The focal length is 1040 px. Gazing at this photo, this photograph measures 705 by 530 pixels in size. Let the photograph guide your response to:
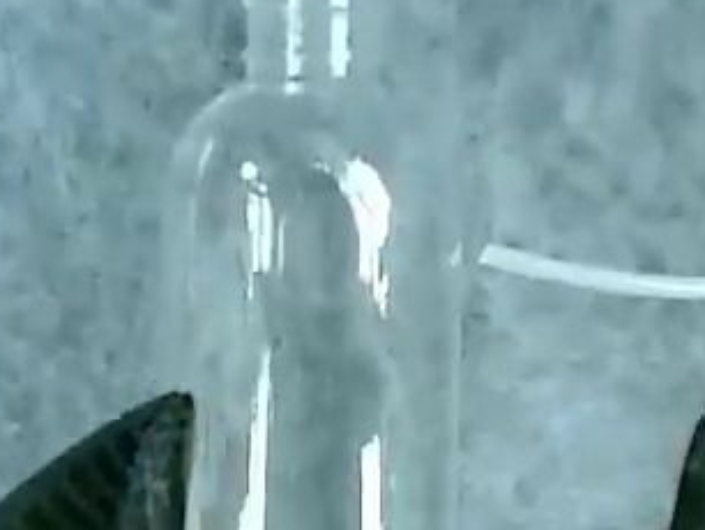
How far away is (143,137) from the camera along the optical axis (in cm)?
16.0

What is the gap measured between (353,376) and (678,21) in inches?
2.97

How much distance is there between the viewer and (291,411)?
0.168 m

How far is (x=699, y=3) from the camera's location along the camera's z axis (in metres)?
0.164

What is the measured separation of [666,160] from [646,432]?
45 mm

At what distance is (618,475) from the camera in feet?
0.576

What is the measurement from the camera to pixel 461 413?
17.2cm

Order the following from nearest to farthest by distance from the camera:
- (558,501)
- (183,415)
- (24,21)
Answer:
(183,415) < (24,21) < (558,501)

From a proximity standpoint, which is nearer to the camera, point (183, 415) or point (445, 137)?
point (183, 415)

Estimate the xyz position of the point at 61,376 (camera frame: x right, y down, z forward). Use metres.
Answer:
(-0.046, 0.018, 0.164)

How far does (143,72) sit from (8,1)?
0.023 m

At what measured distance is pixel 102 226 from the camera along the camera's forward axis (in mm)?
161

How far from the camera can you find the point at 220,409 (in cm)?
16.8

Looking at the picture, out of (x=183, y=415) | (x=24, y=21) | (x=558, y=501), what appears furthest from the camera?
(x=558, y=501)

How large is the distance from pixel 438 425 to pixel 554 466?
0.067ft

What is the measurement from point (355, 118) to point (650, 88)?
46 mm

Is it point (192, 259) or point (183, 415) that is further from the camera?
point (192, 259)

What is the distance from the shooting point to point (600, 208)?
168mm

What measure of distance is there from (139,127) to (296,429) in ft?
0.179

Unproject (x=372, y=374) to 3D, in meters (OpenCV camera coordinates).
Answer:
(0.003, 0.018, 0.168)

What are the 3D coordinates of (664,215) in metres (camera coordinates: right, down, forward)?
(0.050, -0.008, 0.169)

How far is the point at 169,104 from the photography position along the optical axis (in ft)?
0.525
